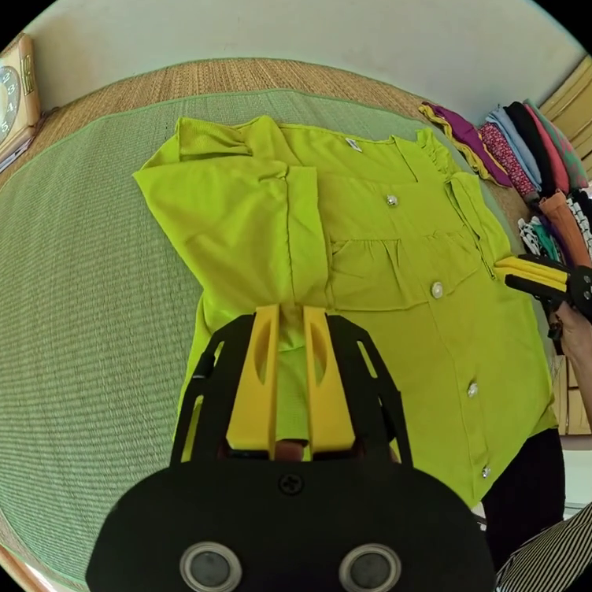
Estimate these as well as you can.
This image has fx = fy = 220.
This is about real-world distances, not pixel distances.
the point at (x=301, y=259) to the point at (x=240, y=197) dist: 4.2in
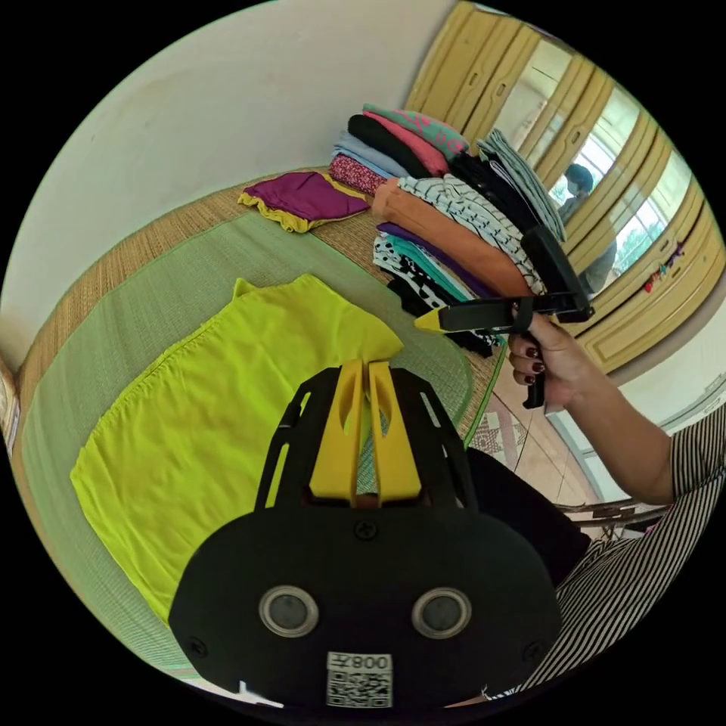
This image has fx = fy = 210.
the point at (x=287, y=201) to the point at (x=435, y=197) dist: 19.0in
